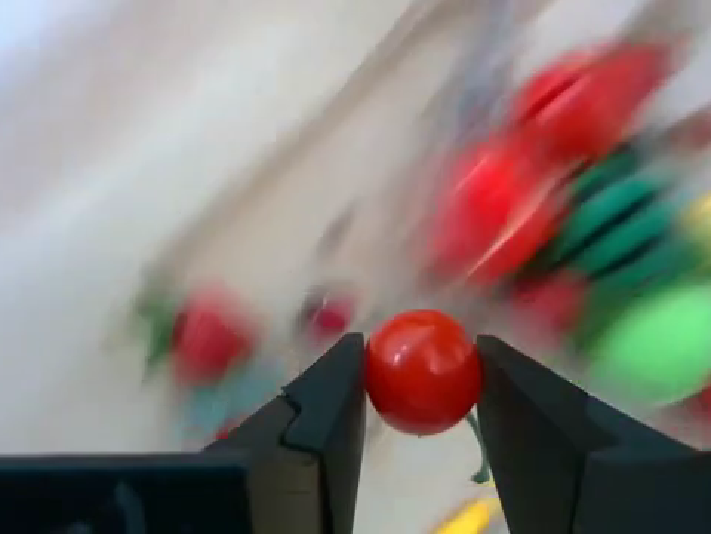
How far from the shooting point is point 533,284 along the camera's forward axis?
0.210 m

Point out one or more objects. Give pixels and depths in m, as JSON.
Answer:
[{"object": "small round red fruit", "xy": [424, 370], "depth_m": 0.088}]

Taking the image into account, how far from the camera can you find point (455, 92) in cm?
25.7

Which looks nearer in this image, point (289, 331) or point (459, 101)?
point (289, 331)

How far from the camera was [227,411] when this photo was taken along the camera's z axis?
0.182m

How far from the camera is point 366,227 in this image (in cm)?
22.9

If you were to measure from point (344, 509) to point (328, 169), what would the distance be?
0.178 metres

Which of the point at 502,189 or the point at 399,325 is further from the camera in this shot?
the point at 502,189

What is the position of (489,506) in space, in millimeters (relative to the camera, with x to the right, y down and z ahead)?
(60, 107, 211)

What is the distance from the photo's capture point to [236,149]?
0.223 m

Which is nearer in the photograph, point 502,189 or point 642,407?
point 502,189

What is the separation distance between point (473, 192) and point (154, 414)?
0.152 metres

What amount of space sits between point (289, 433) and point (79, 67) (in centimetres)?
21.8

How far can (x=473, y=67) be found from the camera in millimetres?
263

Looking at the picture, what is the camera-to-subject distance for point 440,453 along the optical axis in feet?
0.698

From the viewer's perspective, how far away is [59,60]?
8.39 inches

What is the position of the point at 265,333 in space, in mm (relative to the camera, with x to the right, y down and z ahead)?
(-38, 28, 208)

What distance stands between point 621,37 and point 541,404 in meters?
0.312
